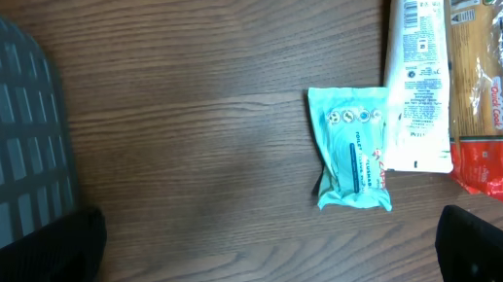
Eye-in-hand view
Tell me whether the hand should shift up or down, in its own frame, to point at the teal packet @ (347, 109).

down

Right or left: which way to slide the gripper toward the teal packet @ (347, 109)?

right

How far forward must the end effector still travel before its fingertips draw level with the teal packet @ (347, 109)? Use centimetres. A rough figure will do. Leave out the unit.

22

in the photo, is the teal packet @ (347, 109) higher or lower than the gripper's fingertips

higher

